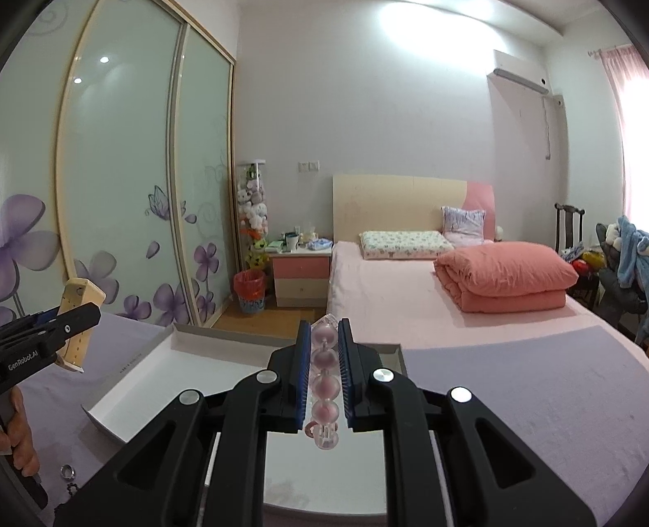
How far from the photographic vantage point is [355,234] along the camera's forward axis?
2.075m

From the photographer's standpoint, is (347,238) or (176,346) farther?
(347,238)

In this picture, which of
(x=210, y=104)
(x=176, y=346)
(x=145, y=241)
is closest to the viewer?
(x=176, y=346)

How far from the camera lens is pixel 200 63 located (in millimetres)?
1253

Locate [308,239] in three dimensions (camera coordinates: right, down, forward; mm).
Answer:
(-131, -190, 2038)

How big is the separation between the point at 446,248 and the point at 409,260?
0.293 meters

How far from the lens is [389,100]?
1799 millimetres

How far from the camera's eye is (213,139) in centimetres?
168.3

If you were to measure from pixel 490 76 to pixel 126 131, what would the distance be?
116.87 inches

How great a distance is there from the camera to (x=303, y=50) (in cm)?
170.2

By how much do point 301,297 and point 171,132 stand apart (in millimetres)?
1501

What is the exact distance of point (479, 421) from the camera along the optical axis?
0.052m

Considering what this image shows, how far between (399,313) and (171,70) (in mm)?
1886

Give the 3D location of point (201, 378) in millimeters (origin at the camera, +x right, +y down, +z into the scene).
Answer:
(-152, 143, 265)

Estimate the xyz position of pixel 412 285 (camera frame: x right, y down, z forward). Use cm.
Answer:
(46.0, 11.7, 127.5)

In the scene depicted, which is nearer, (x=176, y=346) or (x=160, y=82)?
(x=176, y=346)

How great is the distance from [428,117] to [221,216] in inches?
76.91

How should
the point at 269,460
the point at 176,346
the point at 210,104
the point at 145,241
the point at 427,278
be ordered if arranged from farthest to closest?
the point at 210,104, the point at 427,278, the point at 145,241, the point at 176,346, the point at 269,460

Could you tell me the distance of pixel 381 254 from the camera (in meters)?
1.663

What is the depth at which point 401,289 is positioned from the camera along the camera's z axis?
1235mm

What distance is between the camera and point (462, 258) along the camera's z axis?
1.060 meters

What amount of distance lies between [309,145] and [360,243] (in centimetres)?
93.3

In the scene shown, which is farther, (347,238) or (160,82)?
(347,238)
